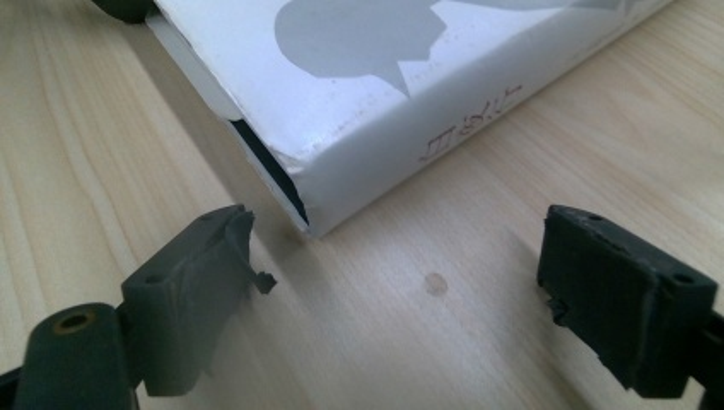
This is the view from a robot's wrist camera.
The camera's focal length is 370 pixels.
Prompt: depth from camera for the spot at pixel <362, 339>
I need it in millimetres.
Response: I'd estimate 95 mm.

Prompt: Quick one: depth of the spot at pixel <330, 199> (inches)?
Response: Roughly 3.7 in from the viewpoint.

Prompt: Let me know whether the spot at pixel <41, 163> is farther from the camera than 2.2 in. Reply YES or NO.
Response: YES

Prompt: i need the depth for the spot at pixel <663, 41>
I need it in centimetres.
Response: Roughly 14.9 cm.

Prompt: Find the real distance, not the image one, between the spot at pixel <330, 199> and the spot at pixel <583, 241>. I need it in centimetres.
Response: They're about 5.6 cm apart.

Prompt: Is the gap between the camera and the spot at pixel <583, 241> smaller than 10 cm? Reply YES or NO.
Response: YES

